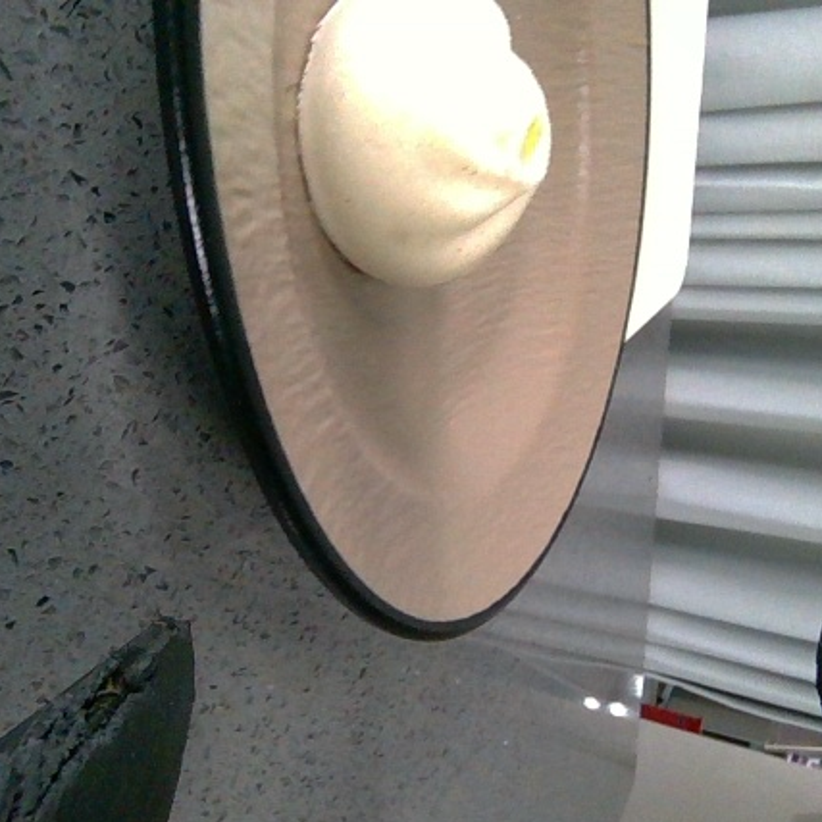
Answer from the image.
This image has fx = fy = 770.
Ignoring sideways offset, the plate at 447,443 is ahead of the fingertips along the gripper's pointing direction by 10.6 cm.
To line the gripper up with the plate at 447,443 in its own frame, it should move 0.3 cm left and 2.7 cm down.
